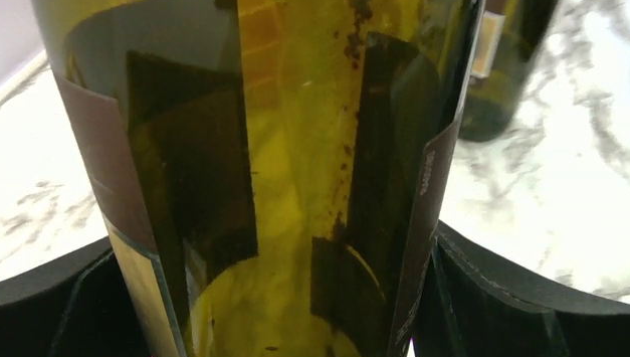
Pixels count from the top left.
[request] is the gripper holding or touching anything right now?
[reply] It seems to be holding a dark yellow-green glass bottle between its black fingers.
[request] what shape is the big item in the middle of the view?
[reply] roughly cylindrical
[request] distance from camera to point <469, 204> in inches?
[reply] It's roughly 15.5 inches from the lens.
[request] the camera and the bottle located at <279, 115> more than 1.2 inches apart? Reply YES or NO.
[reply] YES
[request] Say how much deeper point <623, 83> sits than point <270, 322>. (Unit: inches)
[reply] I'd say 15.3 inches.
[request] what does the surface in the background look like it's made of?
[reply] It looks like white marble with grey veining.
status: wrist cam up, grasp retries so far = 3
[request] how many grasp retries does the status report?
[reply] 3 retries
